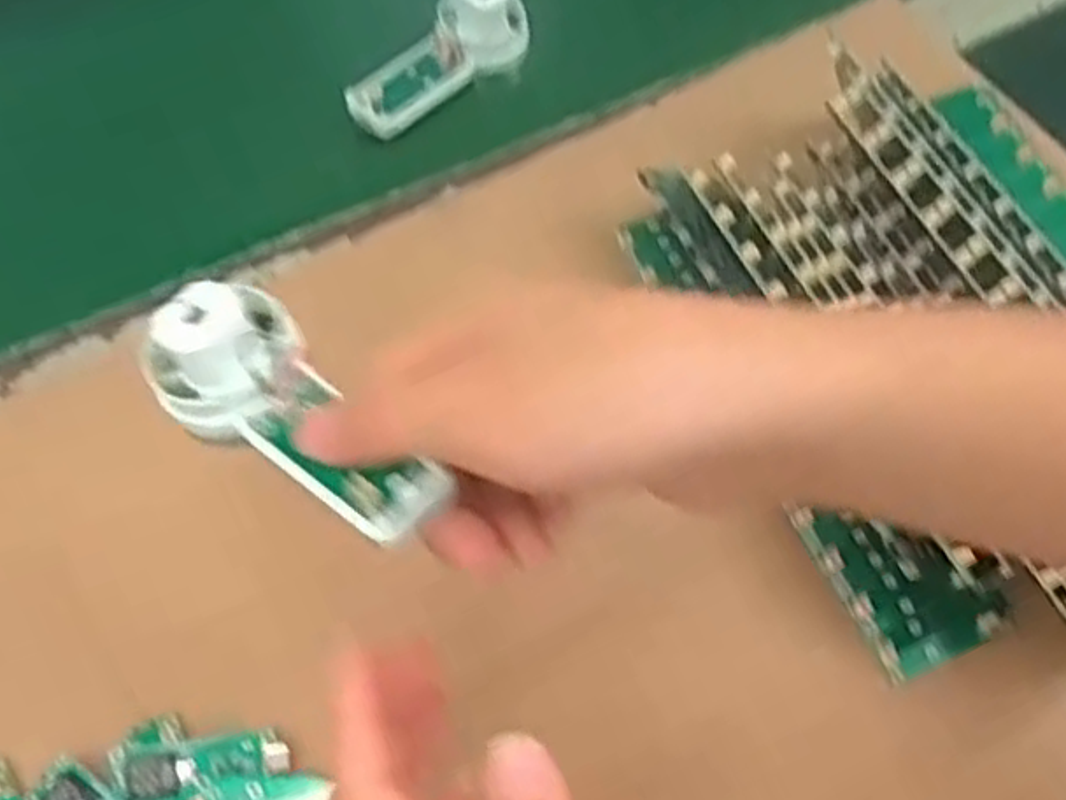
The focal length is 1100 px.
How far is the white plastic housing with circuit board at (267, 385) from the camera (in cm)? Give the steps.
Edges: (165, 300), (406, 540)
True size ≈ 8.4 cm
Size in pixels = √((406 − 165)² + (540 − 300)²) = 340 px
Distance from the camera = focal length × true size / size in pixels = 1100 × 8.4 / 340 = 27.2 cm
